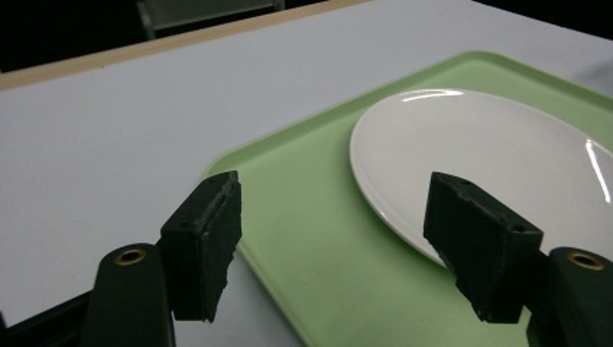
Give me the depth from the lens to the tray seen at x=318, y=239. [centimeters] about 20.6 centimeters
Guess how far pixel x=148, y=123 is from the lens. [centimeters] about 29.0 centimeters
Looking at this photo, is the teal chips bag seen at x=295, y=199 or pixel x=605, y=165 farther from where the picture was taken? no teal chips bag in view
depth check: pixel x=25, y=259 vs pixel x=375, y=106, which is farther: pixel x=375, y=106
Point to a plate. x=490, y=152
